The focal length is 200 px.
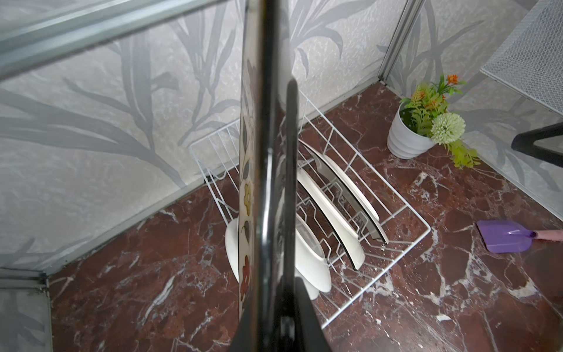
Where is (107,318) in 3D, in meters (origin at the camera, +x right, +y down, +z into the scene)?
(-0.376, 0.290, 0.428)

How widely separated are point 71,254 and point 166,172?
0.982 ft

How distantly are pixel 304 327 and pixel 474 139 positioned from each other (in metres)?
0.822

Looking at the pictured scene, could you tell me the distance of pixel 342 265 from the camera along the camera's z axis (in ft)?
1.511

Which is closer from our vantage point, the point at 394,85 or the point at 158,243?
the point at 158,243

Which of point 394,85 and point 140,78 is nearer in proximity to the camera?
point 140,78

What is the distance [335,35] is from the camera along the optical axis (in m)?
0.522

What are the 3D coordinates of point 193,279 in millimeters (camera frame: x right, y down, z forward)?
(-201, 225, 455)

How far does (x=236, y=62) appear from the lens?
0.422 m

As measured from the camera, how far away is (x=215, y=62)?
15.56 inches

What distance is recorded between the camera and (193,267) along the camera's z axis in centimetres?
46.8

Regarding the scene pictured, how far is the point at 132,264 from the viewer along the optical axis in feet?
1.568

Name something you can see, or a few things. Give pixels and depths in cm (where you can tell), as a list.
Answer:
- potted plant (408,134): 49.0 cm
- plate (268,152)

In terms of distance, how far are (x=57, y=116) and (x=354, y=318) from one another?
63.4 cm

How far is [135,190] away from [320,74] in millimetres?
591

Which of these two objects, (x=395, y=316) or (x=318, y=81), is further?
(x=318, y=81)

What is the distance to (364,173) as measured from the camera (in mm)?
566

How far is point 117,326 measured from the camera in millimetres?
421
